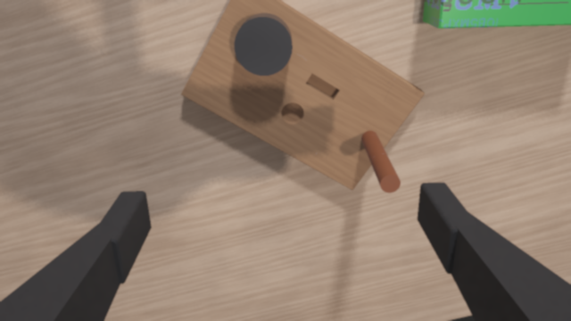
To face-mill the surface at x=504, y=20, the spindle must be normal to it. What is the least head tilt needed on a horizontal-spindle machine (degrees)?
90
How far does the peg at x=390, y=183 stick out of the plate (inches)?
2
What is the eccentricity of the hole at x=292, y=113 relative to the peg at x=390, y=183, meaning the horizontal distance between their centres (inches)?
2
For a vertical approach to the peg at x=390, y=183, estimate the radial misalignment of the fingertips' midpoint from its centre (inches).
2
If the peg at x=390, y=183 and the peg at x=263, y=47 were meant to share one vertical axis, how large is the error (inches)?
3
